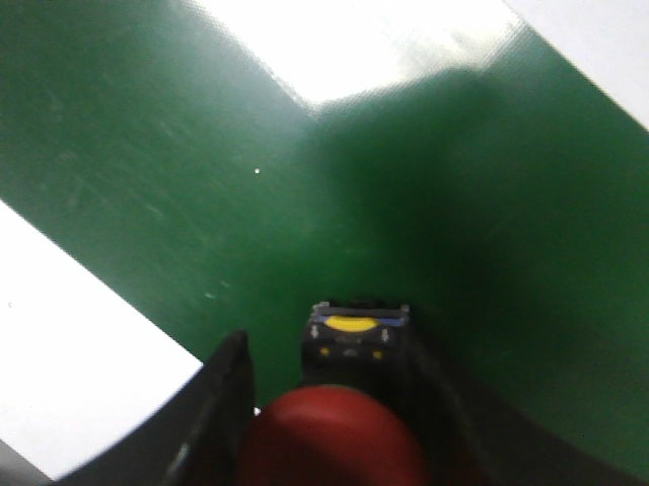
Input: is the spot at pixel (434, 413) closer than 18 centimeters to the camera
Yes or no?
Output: yes
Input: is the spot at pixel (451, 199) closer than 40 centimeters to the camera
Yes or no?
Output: yes
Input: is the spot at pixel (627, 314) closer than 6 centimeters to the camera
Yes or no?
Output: no
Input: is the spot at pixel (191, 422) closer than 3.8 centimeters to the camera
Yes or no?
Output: no
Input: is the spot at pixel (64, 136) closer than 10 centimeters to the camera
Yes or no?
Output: no
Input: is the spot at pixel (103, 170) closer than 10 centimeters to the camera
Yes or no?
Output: no
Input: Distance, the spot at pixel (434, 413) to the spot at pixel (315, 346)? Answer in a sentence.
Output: The actual distance between the spot at pixel (434, 413) and the spot at pixel (315, 346) is close to 4.1 centimeters.
